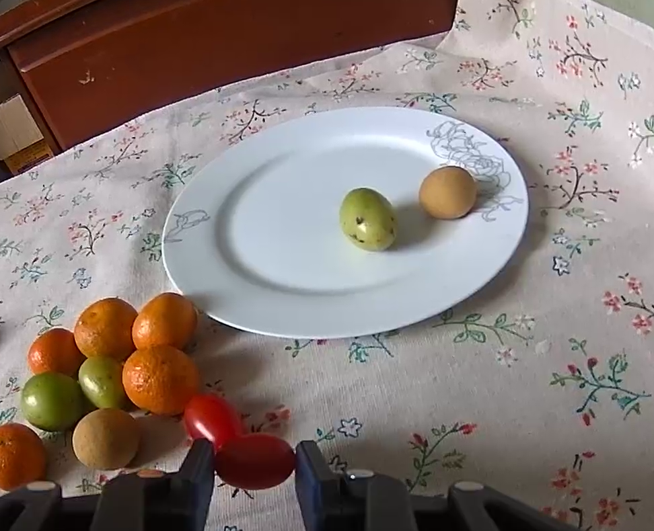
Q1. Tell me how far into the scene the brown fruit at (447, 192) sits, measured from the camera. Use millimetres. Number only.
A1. 247

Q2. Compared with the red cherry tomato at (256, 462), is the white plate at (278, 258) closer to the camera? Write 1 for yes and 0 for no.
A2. 0

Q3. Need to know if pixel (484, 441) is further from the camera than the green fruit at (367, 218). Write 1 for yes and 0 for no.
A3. 0

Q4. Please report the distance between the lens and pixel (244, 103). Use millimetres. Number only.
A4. 407

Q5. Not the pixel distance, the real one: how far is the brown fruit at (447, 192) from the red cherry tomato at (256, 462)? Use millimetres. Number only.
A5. 169

